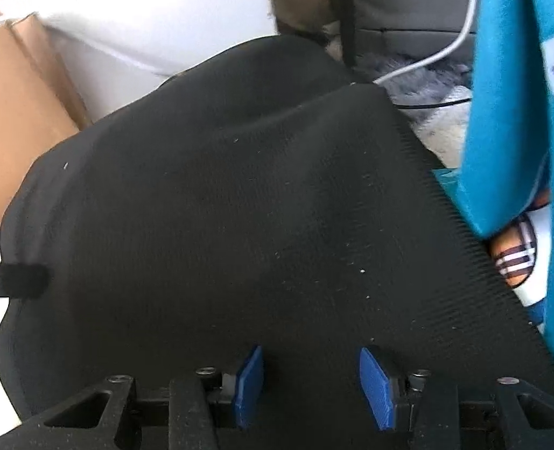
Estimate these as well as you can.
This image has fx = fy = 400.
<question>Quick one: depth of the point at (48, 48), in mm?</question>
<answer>301</answer>
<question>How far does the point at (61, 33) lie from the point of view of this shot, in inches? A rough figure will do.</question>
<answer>12</answer>
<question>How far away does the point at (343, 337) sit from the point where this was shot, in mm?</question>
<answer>163</answer>
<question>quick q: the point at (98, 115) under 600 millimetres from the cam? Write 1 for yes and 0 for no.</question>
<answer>1</answer>
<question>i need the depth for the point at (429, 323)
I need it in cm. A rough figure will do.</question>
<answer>16</answer>
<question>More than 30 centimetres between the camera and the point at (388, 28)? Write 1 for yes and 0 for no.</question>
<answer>1</answer>
